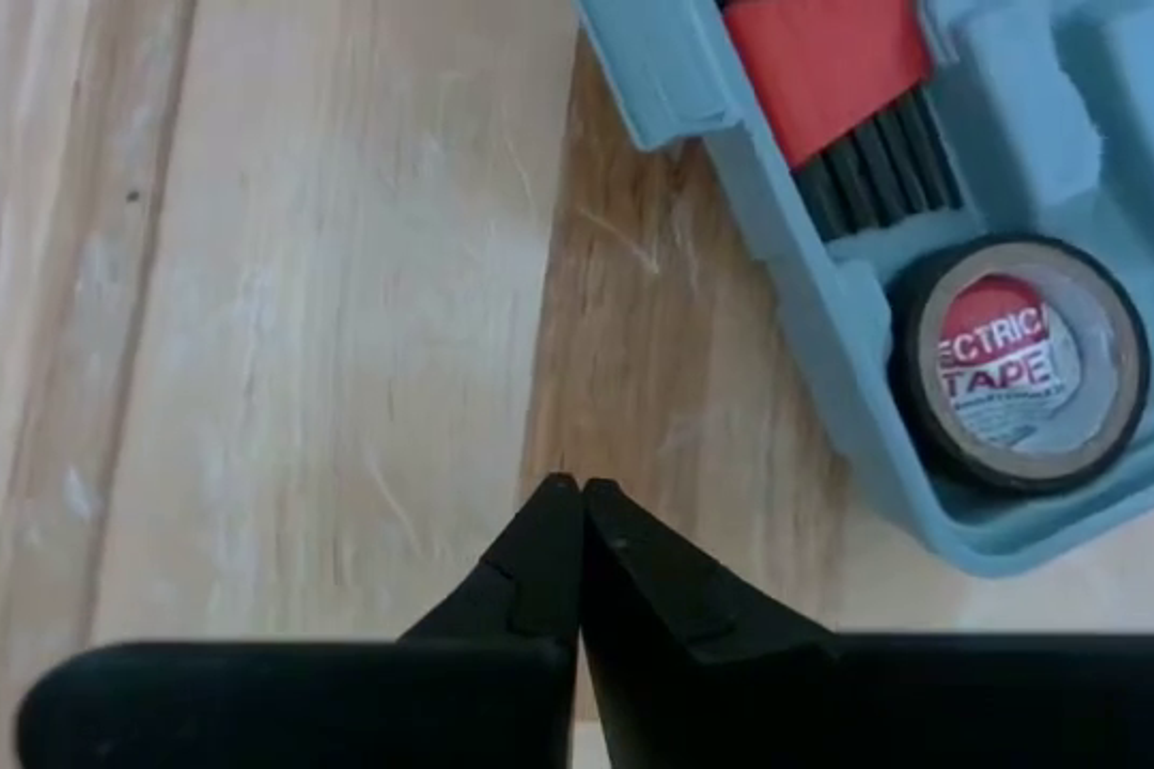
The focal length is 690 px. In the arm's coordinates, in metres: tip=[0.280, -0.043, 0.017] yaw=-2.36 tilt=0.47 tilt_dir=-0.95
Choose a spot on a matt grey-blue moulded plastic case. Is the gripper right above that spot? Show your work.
Matt grey-blue moulded plastic case: pixel (1120, 41)
Spot straight below the gripper: (566, 506)
Offset right in the image ≈ 0.095 m
Offset up in the image ≈ 0.082 m
Image right, in the arm's axes = (cos(yaw), sin(yaw)) = (cos(-2.36), sin(-2.36)) = (-0.710, -0.704)
Image up, in the arm's axes = (-sin(yaw), cos(yaw)) = (0.704, -0.710)
Move = offset right · image right + offset up · image up = 0.095 · (-0.710, -0.704) + 0.082 · (0.704, -0.710) = (-0.010, -0.125) m
New position = tip + move = (0.280, -0.043) + (-0.010, -0.125) = (0.270, -0.168) m
Distance to move = √((-0.010)² + (-0.125)²) = 0.125 m
Lined up (within 0.02 m)? 0.125 ≥ 0.02, so no
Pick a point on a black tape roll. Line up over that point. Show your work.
Black tape roll: pixel (1020, 387)
Spot straight below the gripper: (566, 506)
Offset right in the image ≈ 0.079 m
Offset up in the image ≈ 0.022 m
Image right, in the arm's axes = (cos(yaw), sin(yaw)) = (cos(-2.36), sin(-2.36)) = (-0.710, -0.704)
Image up, in the arm's axes = (-sin(yaw), cos(yaw)) = (0.704, -0.710)
Move = offset right · image right + offset up · image up = 0.079 · (-0.710, -0.704) + 0.022 · (0.704, -0.710) = (-0.041, -0.071) m
New position = tip + move = (0.280, -0.043) + (-0.041, -0.071) = (0.239, -0.114) m
Distance to move = √((-0.041)² + (-0.071)²) = 0.082 m
Lined up before moving (within 0.02 m)? 0.082 ≥ 0.02, so no
